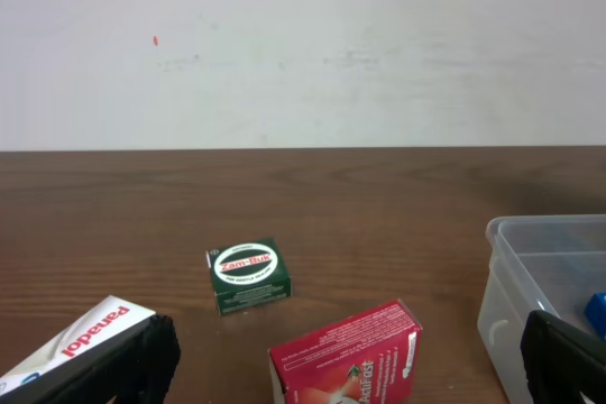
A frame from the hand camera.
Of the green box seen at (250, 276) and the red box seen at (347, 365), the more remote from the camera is the green box.
